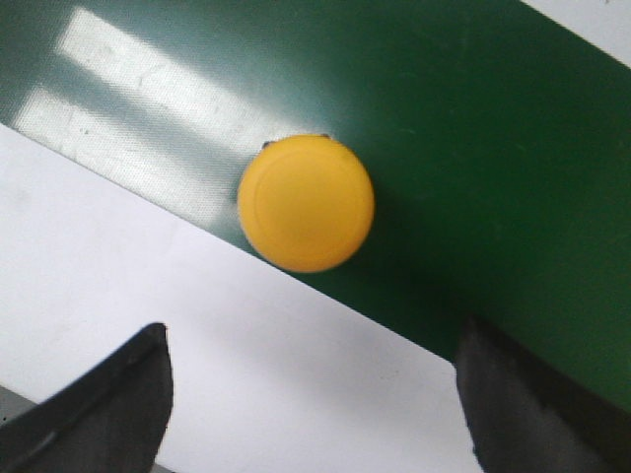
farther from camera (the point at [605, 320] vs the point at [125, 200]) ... the point at [125, 200]
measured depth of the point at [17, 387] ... 28 cm
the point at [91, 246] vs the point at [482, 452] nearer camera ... the point at [482, 452]
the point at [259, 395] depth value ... 29 cm
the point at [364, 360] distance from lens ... 29 cm
